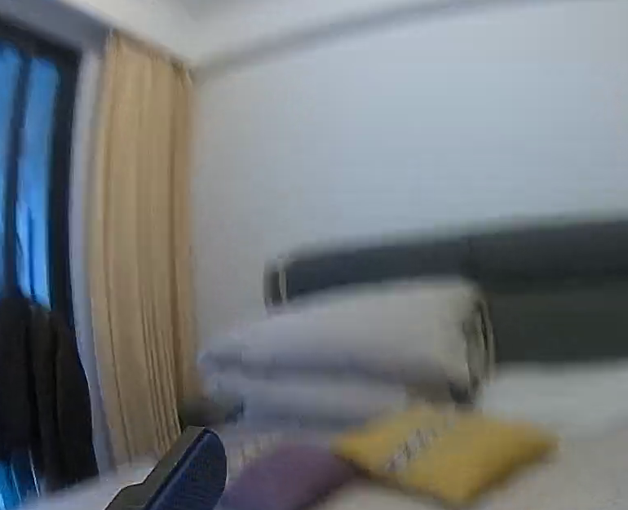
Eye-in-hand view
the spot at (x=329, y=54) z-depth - 2.77 m
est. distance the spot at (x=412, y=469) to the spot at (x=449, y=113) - 1.88 m
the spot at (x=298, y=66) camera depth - 2.85 m
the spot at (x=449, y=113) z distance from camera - 2.44 m
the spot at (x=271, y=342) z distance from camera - 1.82 m
